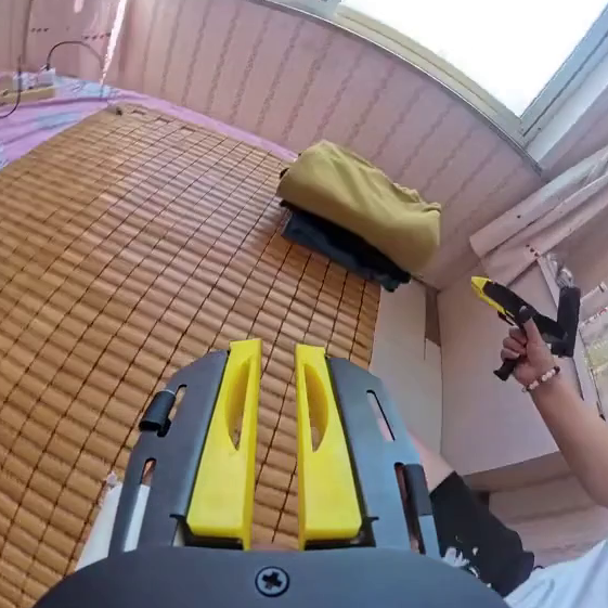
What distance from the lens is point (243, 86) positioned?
3.545ft

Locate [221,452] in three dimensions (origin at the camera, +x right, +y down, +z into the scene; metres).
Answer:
(-0.021, 0.038, 0.070)

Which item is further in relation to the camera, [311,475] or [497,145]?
[497,145]

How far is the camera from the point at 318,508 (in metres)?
0.06

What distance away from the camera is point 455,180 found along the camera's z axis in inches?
44.54

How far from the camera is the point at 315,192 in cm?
51.6

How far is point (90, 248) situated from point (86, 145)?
1.162 feet

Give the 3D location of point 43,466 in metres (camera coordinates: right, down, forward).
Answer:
(-0.249, 0.148, 0.196)

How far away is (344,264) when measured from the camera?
1.876ft

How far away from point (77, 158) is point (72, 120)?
0.764 ft

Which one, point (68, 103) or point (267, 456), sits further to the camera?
point (68, 103)

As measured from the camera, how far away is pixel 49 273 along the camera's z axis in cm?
33.0

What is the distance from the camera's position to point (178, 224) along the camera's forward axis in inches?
18.94

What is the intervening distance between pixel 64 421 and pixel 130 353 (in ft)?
0.36

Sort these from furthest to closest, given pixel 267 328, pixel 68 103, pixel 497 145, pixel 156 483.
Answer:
pixel 497 145 > pixel 68 103 > pixel 267 328 > pixel 156 483

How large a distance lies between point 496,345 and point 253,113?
1361mm

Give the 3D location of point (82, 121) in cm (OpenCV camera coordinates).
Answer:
(-55.2, -48.9, 58.3)

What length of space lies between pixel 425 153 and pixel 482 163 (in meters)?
0.24

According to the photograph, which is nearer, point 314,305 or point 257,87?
point 314,305

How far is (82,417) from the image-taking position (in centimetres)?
24.9

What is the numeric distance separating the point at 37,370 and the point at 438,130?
52.96 inches

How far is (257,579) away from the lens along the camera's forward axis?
1.56 inches

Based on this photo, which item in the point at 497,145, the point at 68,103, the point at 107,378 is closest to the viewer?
the point at 107,378
